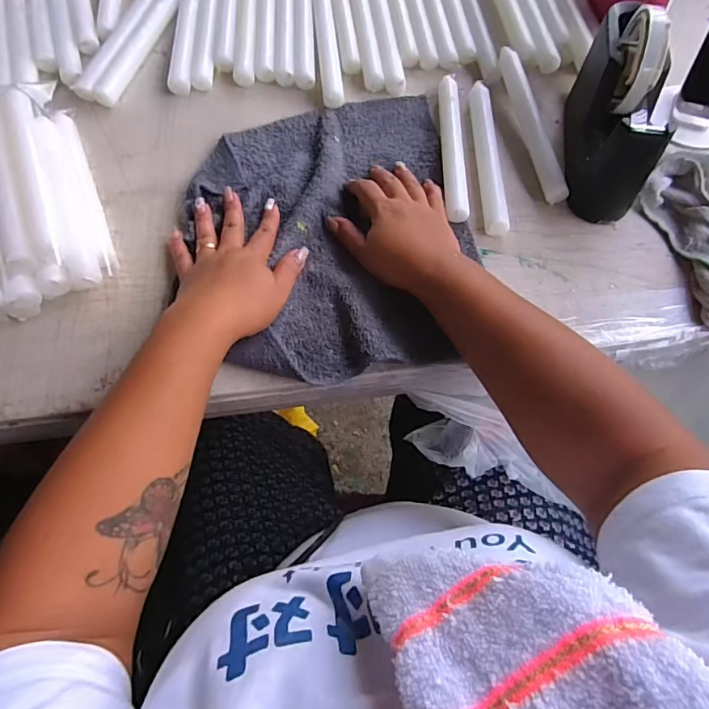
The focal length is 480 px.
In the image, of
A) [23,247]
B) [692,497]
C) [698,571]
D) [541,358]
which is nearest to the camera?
[698,571]

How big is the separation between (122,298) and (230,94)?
0.874 ft

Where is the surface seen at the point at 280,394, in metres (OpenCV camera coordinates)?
(-0.059, 0.032, 0.401)

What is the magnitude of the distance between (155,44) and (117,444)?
480 mm

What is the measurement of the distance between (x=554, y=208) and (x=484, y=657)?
0.408 meters

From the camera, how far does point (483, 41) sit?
531mm

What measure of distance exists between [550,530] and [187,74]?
595 mm

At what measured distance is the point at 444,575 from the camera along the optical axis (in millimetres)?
202

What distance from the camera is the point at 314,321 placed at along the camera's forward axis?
41.1 cm

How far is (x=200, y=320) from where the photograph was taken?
0.353 meters

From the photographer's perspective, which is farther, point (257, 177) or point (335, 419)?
point (335, 419)

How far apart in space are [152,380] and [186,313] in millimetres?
53

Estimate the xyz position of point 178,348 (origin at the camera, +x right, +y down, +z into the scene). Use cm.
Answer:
(-12.1, -0.5, 34.3)

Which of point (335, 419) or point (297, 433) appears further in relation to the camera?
point (335, 419)

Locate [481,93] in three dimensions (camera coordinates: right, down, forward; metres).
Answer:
(0.139, -0.285, 0.499)

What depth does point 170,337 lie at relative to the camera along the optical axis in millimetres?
344

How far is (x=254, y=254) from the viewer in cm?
40.3

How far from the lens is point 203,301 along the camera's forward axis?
1.182ft

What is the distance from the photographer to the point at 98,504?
30.4 cm

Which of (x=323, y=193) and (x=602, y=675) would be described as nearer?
(x=602, y=675)

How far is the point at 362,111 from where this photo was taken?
512mm

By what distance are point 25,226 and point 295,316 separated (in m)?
0.219

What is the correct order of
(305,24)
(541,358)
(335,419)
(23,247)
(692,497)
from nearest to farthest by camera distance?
1. (692,497)
2. (541,358)
3. (23,247)
4. (305,24)
5. (335,419)
